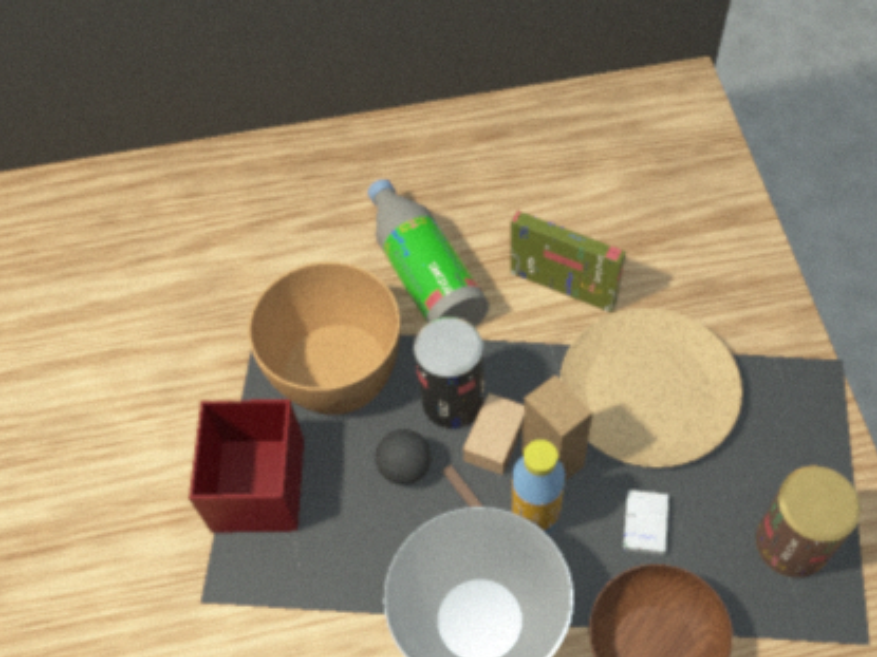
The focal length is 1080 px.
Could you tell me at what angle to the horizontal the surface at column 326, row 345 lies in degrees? 0
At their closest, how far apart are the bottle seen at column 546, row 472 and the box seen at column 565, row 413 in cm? 1.1
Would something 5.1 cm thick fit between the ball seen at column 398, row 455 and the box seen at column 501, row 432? No.
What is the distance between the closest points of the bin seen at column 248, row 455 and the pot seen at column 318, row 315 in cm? 1.2
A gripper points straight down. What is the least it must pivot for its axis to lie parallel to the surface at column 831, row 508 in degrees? 90
